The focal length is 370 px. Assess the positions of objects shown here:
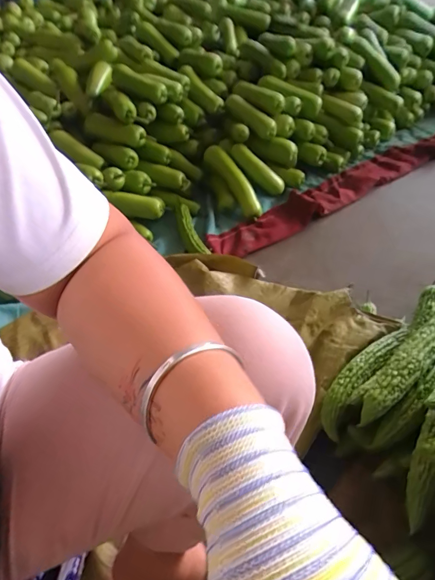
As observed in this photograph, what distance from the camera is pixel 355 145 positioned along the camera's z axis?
46.38 inches

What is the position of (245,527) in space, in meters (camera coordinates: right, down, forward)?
(0.009, 0.080, 0.123)

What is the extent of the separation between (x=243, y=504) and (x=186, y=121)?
1.17 m

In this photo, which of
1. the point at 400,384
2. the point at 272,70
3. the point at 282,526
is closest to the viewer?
the point at 282,526

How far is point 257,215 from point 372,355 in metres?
0.55

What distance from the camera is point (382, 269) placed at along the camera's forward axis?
2.990 feet

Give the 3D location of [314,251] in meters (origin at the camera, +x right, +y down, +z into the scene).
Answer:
(0.261, -0.104, 0.983)

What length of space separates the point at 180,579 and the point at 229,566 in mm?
415

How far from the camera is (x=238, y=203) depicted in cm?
105.7

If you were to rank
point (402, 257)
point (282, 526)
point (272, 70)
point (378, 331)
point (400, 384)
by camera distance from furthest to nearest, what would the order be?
1. point (272, 70)
2. point (402, 257)
3. point (378, 331)
4. point (400, 384)
5. point (282, 526)

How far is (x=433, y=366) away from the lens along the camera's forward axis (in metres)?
0.55

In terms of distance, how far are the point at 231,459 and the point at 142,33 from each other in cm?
157.2

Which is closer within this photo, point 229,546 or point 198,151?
point 229,546

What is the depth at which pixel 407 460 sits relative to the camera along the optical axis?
18.58 inches

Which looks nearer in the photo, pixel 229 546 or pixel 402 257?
pixel 229 546

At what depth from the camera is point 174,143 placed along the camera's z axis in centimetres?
117.4

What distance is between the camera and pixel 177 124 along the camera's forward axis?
114.0cm

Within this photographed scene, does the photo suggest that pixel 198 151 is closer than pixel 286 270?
No

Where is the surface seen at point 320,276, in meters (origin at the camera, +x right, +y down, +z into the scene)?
(0.250, -0.032, 0.890)

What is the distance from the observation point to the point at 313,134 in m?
1.16

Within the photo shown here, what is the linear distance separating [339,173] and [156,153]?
0.59 meters

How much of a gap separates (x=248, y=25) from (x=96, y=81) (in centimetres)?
60.9

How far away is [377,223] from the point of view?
99.2 cm
